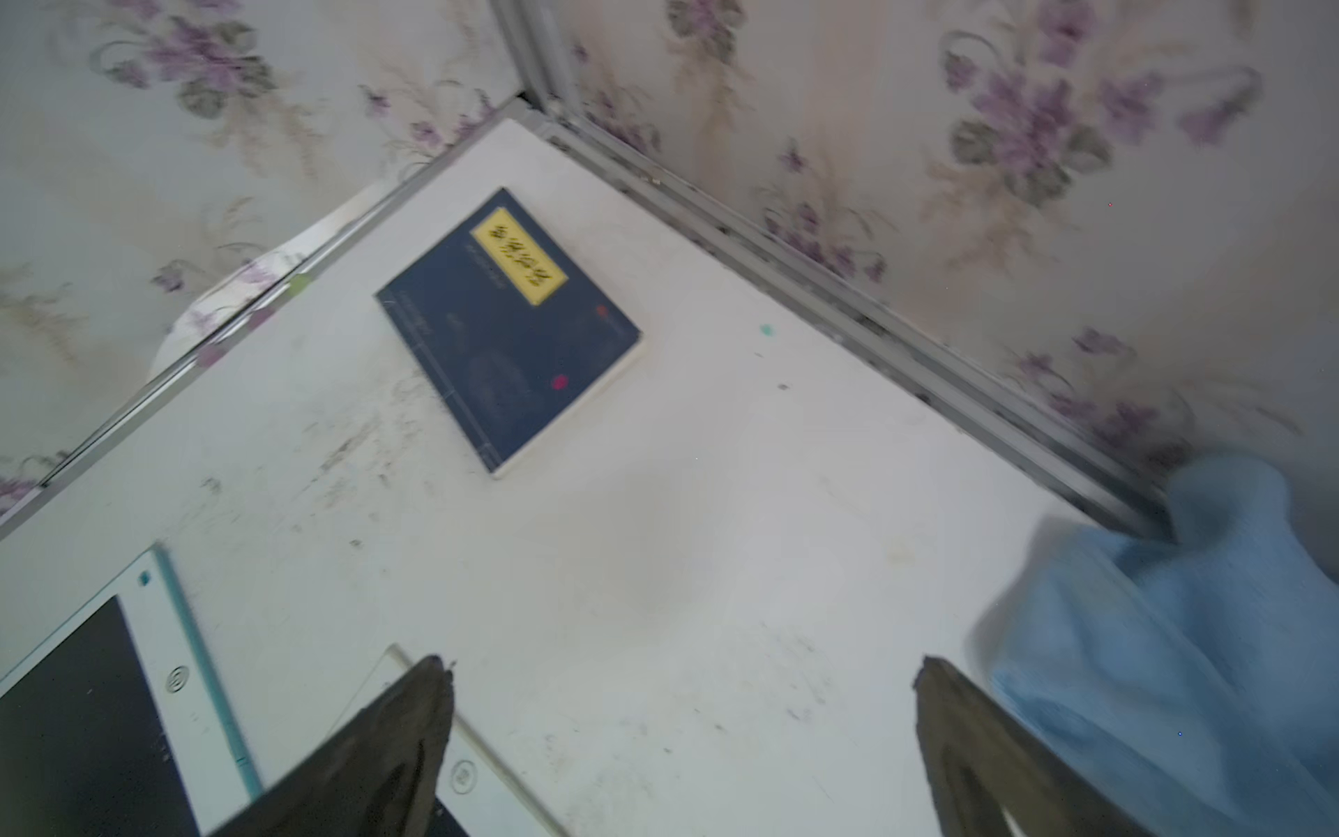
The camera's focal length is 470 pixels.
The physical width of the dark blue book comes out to 12.7 cm.
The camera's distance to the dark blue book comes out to 33.0 cm.
